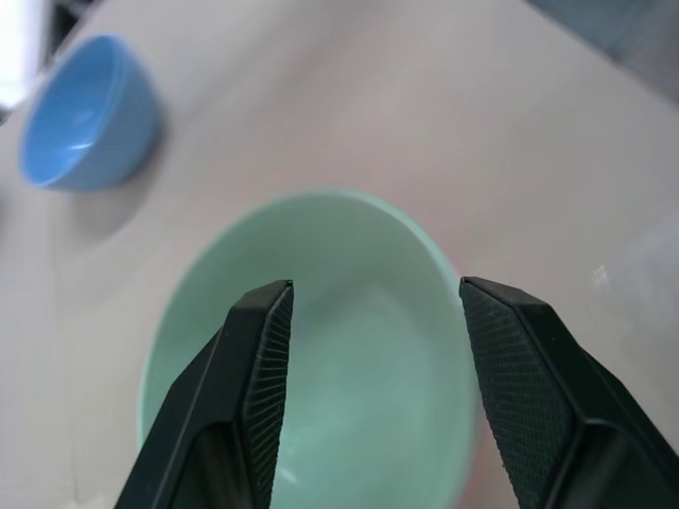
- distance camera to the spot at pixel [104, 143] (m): 0.308
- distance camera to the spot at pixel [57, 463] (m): 0.309
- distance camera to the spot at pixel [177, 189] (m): 0.327
